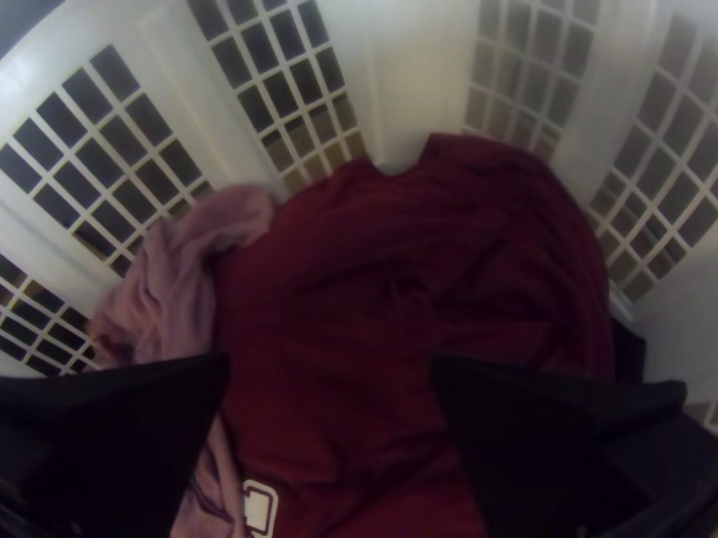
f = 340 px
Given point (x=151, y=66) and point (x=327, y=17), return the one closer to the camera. Looks like point (x=151, y=66).
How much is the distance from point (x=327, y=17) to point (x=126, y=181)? Close to 18.6 cm.
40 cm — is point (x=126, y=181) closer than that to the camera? yes
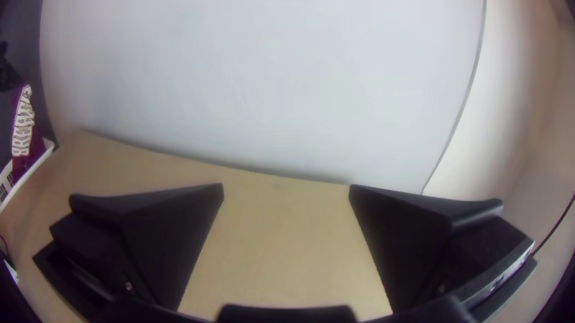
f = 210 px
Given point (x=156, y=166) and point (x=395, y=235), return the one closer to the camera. Looks like point (x=395, y=235).
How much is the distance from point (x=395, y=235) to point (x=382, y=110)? Close to 56.9 cm.
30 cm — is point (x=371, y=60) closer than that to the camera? no
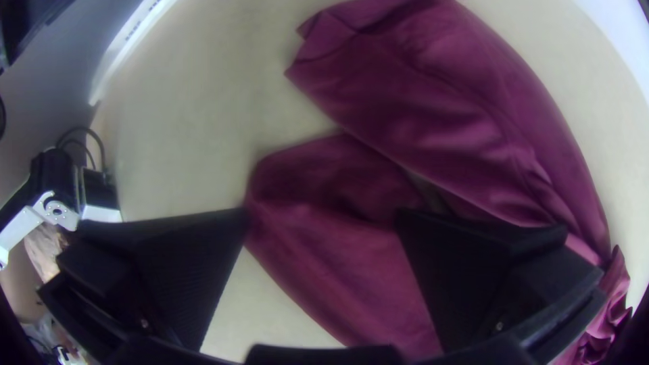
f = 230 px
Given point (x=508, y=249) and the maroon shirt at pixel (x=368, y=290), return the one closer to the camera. Looks like point (x=508, y=249).
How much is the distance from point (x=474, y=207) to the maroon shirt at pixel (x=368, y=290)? Close to 7.7 cm.
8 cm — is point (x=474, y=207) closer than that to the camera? no
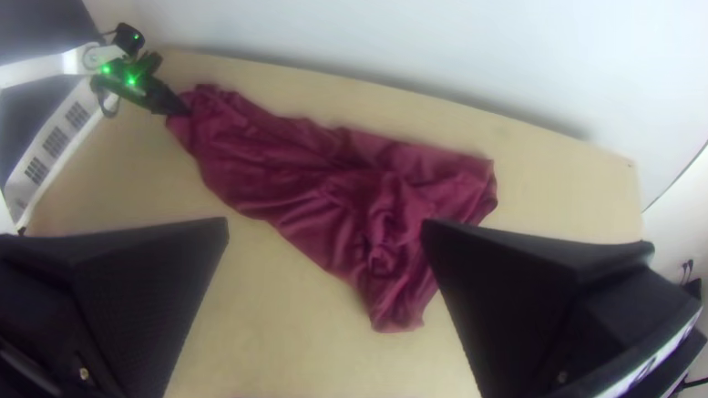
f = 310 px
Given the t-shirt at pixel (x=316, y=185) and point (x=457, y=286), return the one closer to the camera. Looks like point (x=457, y=286).
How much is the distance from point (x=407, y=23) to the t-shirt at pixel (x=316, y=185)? Close to 36.0 cm.
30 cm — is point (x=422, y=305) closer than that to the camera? no
